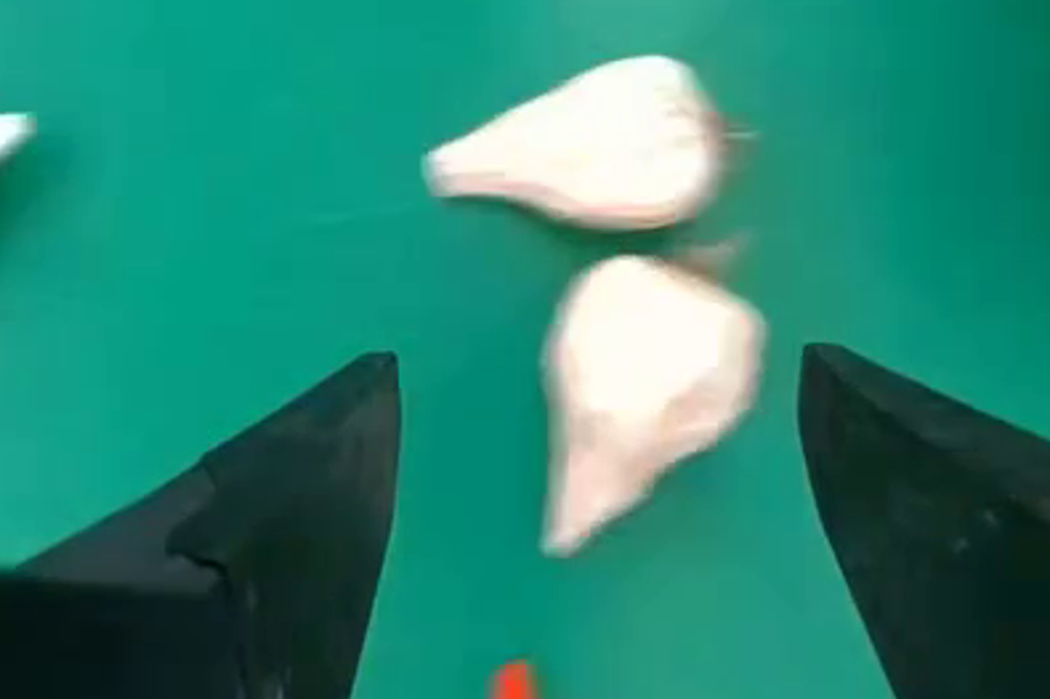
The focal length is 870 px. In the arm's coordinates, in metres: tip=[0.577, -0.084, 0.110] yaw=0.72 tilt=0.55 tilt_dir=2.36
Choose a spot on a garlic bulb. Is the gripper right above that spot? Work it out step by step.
Garlic bulb: at (655, 346)
Going straight down, the gripper lands at: (563, 399)
Offset right in the picture ≈ 0.019 m
Offset up in the picture ≈ 0.011 m
Picture right, in the arm's axes = (cos(yaw), sin(yaw)) = (cos(0.72), sin(0.72)) = (0.752, 0.659)
Picture up, in the arm's axes = (-sin(yaw), cos(yaw)) = (-0.659, 0.752)
Move = offset right × picture right + offset up × picture up = 0.019 × (0.752, 0.659) + 0.011 × (-0.659, 0.752) = (0.007, 0.021) m
Target = tip + move = (0.577, -0.084) + (0.007, 0.021) = (0.584, -0.063) m
Length of the move = √(0.007² + 0.021²) = 0.022 m
Lined up (within 0.02 m)? 0.022 ≥ 0.02, so no
